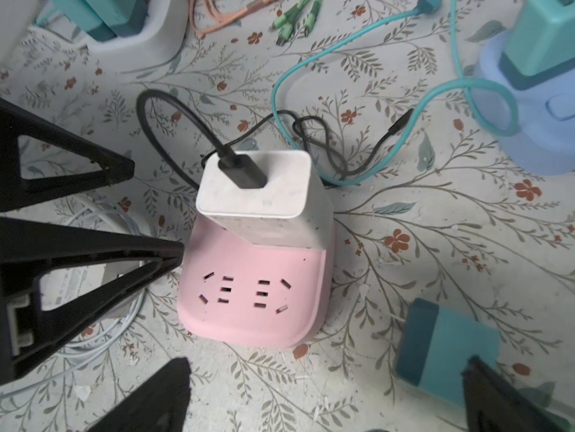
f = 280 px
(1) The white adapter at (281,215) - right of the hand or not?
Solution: no
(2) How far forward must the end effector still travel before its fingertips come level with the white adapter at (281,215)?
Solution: 4.6 centimetres
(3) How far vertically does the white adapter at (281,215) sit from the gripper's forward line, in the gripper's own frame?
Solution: up by 3.3 centimetres
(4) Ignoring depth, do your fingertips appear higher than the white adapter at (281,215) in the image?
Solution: no
